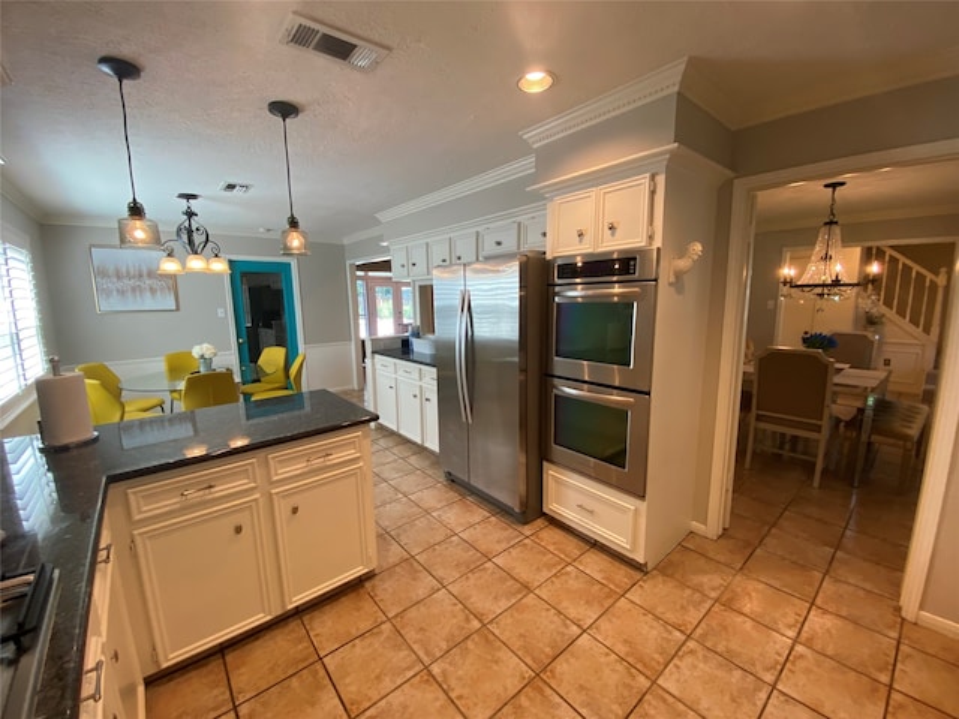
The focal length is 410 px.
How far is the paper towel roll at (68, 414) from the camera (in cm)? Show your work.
Edge pixels: (61, 373), (72, 445)
Actual size ≈ 28.9 cm
Size in the image = √((72 − 61)² + (445 − 373)²) = 73 px
Distance from the camera = focal length × actual size ÷ size in the image = 410 × 28.9 ÷ 73 = 162.3 cm
